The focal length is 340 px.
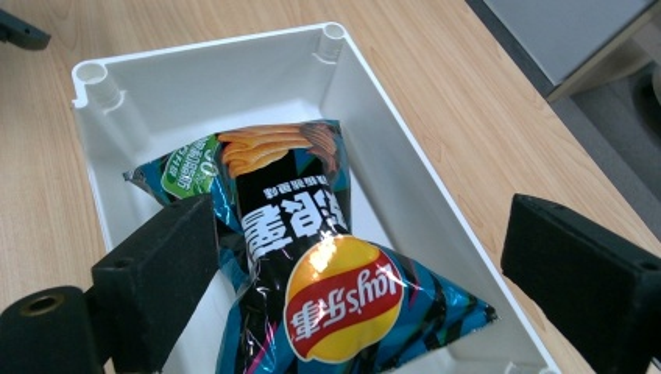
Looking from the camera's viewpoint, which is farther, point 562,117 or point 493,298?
point 562,117

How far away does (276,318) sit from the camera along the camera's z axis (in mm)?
140

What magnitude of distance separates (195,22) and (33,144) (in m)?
0.188

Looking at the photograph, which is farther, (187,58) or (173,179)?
(187,58)

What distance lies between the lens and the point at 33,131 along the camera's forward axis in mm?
263

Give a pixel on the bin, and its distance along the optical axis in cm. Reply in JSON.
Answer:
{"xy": [195, 50], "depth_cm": 23.3}

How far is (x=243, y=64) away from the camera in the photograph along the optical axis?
10.30 inches

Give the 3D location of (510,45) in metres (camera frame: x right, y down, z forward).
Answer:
(0.743, -0.579, 1.385)

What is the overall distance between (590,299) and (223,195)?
0.173 m

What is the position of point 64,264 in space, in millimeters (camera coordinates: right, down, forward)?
(-180, 53, 228)

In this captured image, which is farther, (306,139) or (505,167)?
(505,167)

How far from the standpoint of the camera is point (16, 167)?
0.814ft

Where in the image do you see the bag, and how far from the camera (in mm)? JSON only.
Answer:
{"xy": [343, 307], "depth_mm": 149}

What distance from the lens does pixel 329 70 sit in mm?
293

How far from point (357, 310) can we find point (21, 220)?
9.59 inches

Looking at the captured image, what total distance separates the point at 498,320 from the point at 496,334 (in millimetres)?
11

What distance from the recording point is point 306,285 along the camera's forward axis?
0.145 m

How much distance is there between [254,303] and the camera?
0.144 metres

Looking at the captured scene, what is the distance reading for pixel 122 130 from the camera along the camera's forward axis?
0.239 m
